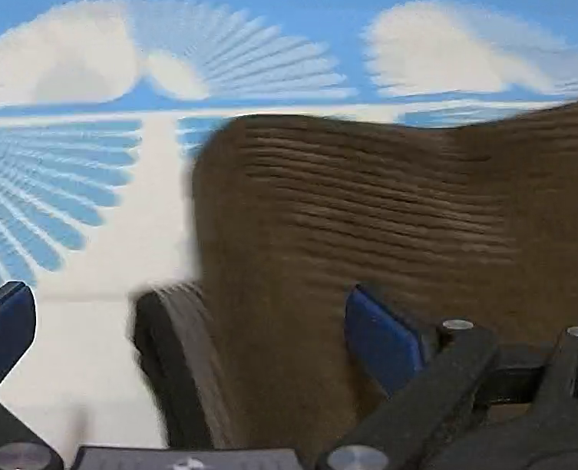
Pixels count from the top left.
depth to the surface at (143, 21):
16.1 inches.
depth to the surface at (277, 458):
2.6 inches.
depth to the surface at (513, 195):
10.5 inches.
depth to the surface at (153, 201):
11.8 inches.
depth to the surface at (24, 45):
14.4 inches.
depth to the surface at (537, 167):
10.8 inches.
